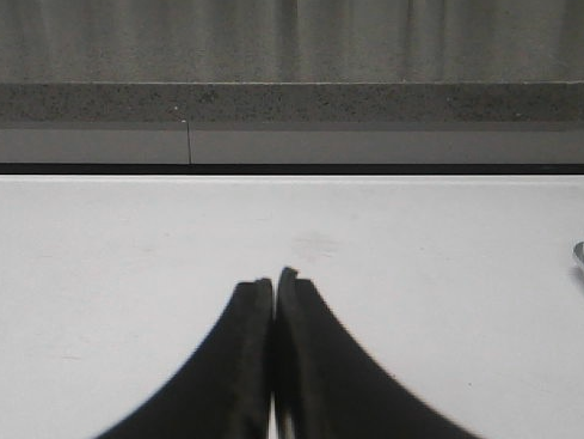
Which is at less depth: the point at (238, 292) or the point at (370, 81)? the point at (238, 292)
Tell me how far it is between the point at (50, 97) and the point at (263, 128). 20.3cm
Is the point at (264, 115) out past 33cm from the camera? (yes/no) yes
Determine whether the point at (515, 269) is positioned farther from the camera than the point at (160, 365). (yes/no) yes
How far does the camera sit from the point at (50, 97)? 54.2cm
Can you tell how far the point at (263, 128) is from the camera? 56.8cm
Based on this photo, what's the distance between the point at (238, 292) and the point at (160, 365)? 25.5cm
